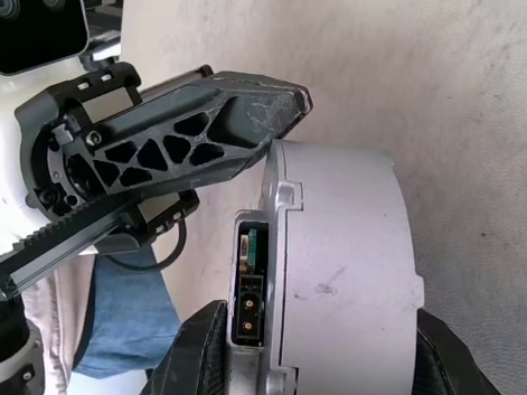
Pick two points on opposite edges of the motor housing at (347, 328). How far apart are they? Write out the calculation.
True span ~ 3.5 cm
Opposite edges: (228, 323), (416, 331)
Apparent span = sqrt((416 - 228)**2 + (331 - 323)**2) = 188 px
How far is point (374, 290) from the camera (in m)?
0.075
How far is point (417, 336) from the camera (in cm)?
8.1
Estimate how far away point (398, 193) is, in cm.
8.5
